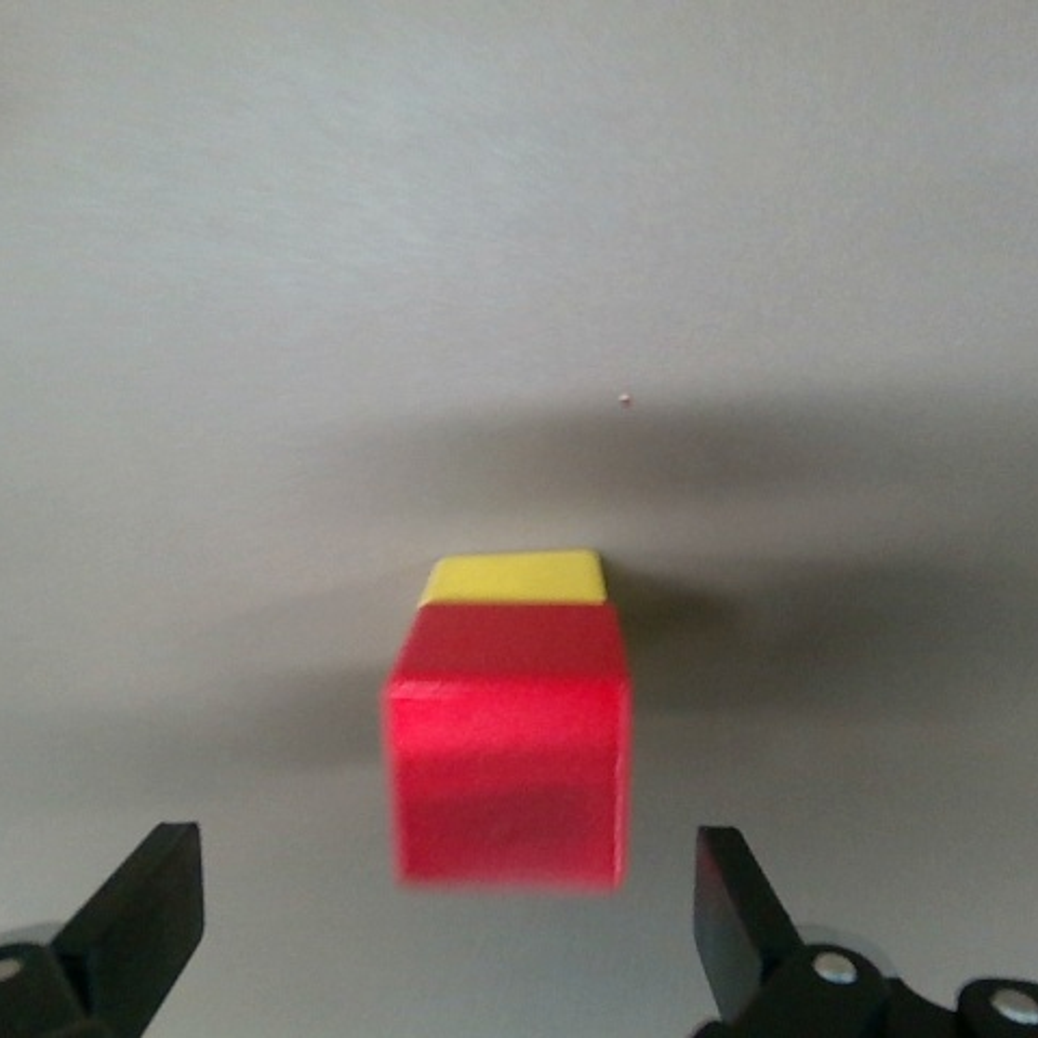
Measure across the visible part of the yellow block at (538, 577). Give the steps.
True span ~ 5.0 cm
Edges: (428, 579), (601, 577)
Apparent span = sqrt((601 - 428)**2 + (579 - 577)**2) = 173 px
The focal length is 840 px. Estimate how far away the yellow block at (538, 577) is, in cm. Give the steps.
Distance from the camera = focal length * true span / apparent span = 840 * 5.0 / 173 = 24.3 cm
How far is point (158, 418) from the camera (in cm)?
25.4
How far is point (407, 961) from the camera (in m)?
0.302
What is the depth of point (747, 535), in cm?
25.7
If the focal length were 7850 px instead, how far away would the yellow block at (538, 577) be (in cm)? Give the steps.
Distance from the camera = focal length * true span / apparent span = 7850 * 5.0 / 173 = 226.9 cm
